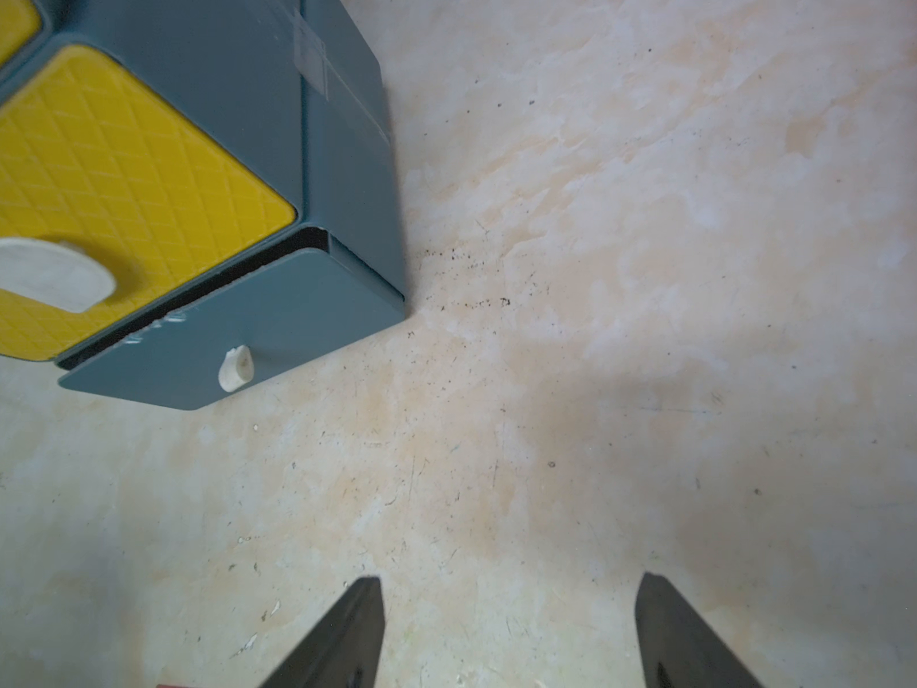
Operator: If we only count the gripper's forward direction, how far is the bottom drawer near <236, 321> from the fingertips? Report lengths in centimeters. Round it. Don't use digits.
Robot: Twelve centimetres.
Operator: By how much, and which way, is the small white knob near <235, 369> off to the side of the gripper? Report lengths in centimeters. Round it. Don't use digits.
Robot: Fifteen centimetres left.
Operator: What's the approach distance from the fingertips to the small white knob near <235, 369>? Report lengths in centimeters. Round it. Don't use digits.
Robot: Twelve centimetres.
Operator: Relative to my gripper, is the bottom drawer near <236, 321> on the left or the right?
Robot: Left.
